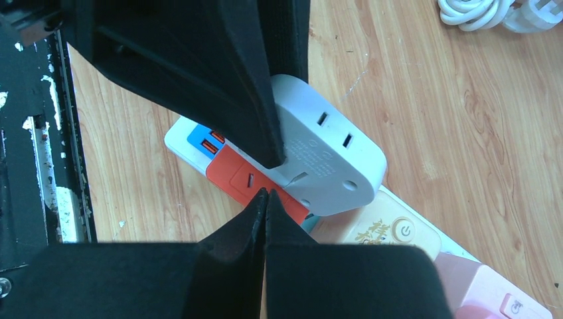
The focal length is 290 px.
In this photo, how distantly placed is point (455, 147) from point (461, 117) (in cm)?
3.2

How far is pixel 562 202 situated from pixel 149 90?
15.62 inches

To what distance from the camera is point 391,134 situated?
0.883 ft

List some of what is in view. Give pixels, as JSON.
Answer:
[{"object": "red socket block", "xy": [229, 174]}]

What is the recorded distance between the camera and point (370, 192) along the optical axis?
0.11 m

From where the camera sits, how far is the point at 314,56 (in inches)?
10.42

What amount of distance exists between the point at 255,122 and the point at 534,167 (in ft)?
1.10

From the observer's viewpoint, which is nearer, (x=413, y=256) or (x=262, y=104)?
(x=413, y=256)

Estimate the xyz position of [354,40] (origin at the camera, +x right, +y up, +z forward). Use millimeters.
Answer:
(72, 113, 274)

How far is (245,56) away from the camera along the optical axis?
0.250 ft

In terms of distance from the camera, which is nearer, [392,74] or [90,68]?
[90,68]

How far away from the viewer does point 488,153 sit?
285 millimetres

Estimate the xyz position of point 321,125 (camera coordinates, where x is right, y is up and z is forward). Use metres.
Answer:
(0.015, 0.012, 0.104)

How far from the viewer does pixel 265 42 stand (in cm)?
10.1

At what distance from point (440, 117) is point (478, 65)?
0.08 m

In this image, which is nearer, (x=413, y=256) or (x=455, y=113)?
(x=413, y=256)

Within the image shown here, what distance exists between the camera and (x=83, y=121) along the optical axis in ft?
0.74

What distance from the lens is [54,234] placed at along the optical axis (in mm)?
213
